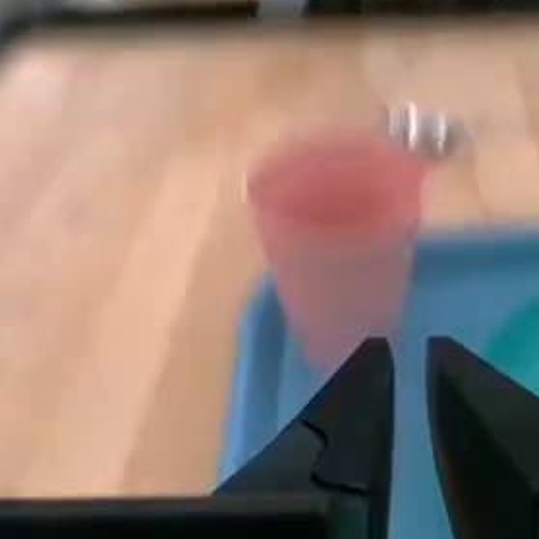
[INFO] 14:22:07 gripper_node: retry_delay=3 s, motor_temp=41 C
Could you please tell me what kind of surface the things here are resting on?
A light wood-look surface

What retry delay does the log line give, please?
3 s

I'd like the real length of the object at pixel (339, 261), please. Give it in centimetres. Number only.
10.2

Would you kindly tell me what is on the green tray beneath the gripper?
The tray is blue, not green; a pinkish cup is on or over it.

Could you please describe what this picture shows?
A blurry view past a black gripper shows a pinkish cup at a blue tray on a light wood-look surface, with a shiny silver object behind it and something teal at the right.

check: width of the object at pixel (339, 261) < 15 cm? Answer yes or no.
Yes

